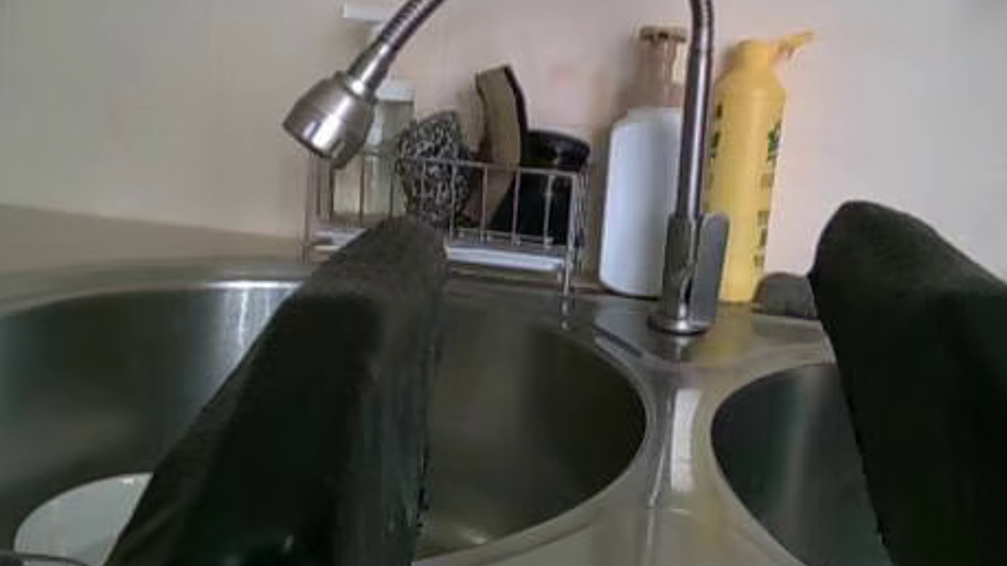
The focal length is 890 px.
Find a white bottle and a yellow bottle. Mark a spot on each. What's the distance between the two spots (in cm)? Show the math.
White bottle: at (641, 165), depth ≈ 61.4 cm
Yellow bottle: at (749, 95), depth ≈ 61.5 cm
Difference in the image plane ≈ 8.9 cm
Depth difference = 61.5 − 61.4 = 0.1 cm
Total distance = √(difference in the image plane² + depth difference²) = √(8.9² + 0.1²) = 8.9 cm
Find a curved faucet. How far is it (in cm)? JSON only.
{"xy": [330, 117], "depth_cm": 45.3}
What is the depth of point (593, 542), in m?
0.301
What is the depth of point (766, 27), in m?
0.650
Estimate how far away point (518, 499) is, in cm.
56.1
